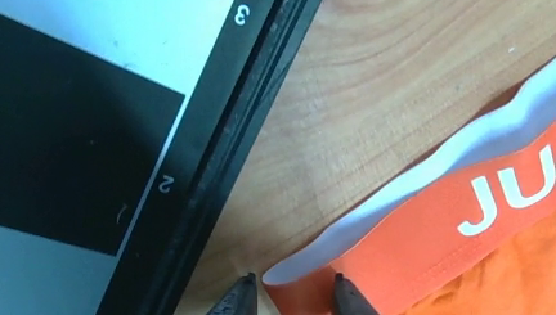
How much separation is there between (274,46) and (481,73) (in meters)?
0.074

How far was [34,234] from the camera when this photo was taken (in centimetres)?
10.5

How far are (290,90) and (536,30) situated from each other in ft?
0.249

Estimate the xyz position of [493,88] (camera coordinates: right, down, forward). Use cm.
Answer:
(6.2, -2.0, 16.0)

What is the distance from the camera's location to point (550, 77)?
161 millimetres

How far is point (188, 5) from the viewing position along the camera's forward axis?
10.3cm

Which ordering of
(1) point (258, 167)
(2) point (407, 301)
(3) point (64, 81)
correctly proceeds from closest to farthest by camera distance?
(3) point (64, 81)
(1) point (258, 167)
(2) point (407, 301)

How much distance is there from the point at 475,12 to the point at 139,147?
0.096 metres

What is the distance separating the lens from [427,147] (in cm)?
15.8

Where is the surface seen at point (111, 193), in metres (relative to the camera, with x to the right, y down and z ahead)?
(-0.032, 0.007, 0.108)

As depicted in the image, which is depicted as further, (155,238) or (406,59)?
(406,59)

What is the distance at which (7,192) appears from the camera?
0.331 ft

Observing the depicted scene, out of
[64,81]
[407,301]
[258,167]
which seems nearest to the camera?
[64,81]

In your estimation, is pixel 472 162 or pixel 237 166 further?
pixel 472 162

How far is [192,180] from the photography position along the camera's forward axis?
4.44 inches

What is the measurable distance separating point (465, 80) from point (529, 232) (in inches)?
2.14

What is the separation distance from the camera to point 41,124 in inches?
3.93

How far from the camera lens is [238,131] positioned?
4.39 inches

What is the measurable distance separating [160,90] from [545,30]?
114mm

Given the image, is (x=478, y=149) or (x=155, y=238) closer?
(x=155, y=238)

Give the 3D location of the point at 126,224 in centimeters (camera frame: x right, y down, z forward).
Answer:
(-3.0, 1.3, 11.1)

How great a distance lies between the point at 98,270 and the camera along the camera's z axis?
0.365ft

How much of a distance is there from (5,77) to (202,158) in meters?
0.037
